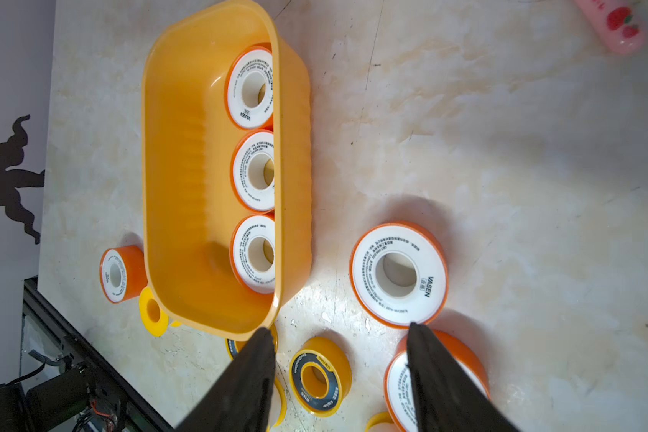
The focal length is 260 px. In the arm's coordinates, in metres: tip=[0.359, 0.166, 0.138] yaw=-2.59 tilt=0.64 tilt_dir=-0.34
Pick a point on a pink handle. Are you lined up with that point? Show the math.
Pink handle: pixel (606, 9)
Spot straight below the gripper: (408, 266)
Offset right in the picture ~ 0.115 m
Offset up in the picture ~ 0.150 m
Picture right, in the arm's axes = (cos(yaw), sin(yaw)) = (cos(-2.59), sin(-2.59)) = (-0.852, -0.524)
Picture up, in the arm's axes = (-sin(yaw), cos(yaw)) = (0.524, -0.852)
Move = offset right * picture right + offset up * picture up = 0.115 * (-0.852, -0.524) + 0.150 * (0.524, -0.852) = (-0.019, -0.188) m
New position = tip + move = (0.359, 0.166) + (-0.019, -0.188) = (0.340, -0.022) m
Distance to move = sqrt((-0.019)**2 + (-0.188)**2) = 0.189 m
Lined up (within 0.02 m)? 0.189 >= 0.02, so no
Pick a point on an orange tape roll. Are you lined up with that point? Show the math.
Orange tape roll: pixel (123, 279)
Spot straight below the gripper: (408, 266)
Offset right in the picture ~ -0.373 m
Offset up in the picture ~ -0.053 m
Picture right, in the arm's axes = (cos(yaw), sin(yaw)) = (cos(-2.59), sin(-2.59)) = (-0.852, -0.524)
Picture up, in the arm's axes = (-sin(yaw), cos(yaw)) = (0.524, -0.852)
Move = offset right * picture right + offset up * picture up = -0.373 * (-0.852, -0.524) + (-0.053) * (0.524, -0.852) = (0.290, 0.241) m
New position = tip + move = (0.359, 0.166) + (0.290, 0.241) = (0.649, 0.407) m
Distance to move = sqrt(0.290**2 + 0.241**2) = 0.377 m
Lined up (within 0.02 m)? 0.377 >= 0.02, so no
